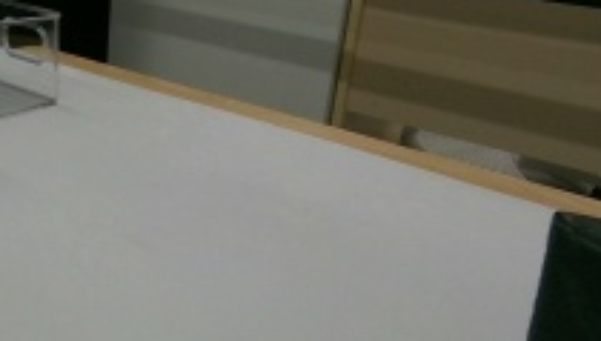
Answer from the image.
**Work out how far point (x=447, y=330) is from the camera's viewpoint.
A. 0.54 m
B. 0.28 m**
B. 0.28 m

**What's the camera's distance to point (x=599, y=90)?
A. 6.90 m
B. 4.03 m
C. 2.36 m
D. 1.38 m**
D. 1.38 m

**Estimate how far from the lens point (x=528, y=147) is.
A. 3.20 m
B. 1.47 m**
B. 1.47 m

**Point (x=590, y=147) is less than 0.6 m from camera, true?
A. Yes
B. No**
B. No

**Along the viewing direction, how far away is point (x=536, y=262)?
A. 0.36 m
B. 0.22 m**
A. 0.36 m

